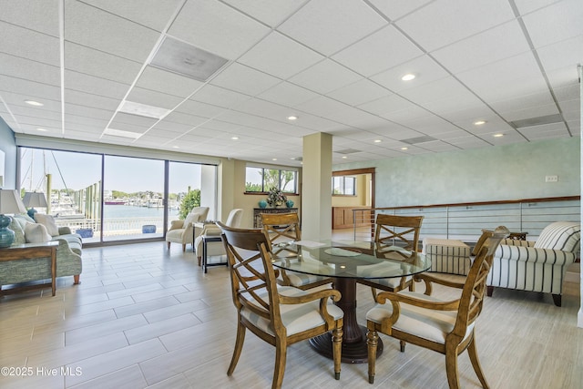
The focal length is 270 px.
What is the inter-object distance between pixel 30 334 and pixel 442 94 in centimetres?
478

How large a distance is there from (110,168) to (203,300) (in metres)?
5.35

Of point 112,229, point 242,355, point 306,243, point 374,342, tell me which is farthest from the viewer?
point 112,229

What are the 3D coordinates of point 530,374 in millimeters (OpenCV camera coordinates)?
(1626, 1226, 1849)

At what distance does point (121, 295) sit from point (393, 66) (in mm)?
3952

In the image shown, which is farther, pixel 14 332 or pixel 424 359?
pixel 14 332

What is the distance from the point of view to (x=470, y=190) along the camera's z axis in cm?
668

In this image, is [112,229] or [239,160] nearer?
[112,229]

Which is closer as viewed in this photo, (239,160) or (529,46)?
(529,46)

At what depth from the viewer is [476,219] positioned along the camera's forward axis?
21.7ft

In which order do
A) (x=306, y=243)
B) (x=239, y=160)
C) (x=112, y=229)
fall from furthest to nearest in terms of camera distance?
1. (x=239, y=160)
2. (x=112, y=229)
3. (x=306, y=243)

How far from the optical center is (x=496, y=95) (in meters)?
3.25

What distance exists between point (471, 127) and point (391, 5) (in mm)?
3799

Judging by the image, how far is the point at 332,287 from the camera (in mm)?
2562

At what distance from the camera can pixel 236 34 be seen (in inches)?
81.7

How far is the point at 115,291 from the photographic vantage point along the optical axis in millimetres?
3424

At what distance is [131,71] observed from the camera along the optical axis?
2701 millimetres

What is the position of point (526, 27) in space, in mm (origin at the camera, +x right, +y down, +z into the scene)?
(1703, -1205, 1966)

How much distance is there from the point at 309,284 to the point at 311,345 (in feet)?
1.53

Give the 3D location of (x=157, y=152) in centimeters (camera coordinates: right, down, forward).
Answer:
(-348, -109, 705)

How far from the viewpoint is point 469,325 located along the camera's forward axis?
1579 millimetres

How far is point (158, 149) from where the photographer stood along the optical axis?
702 centimetres

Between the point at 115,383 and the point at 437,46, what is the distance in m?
3.37
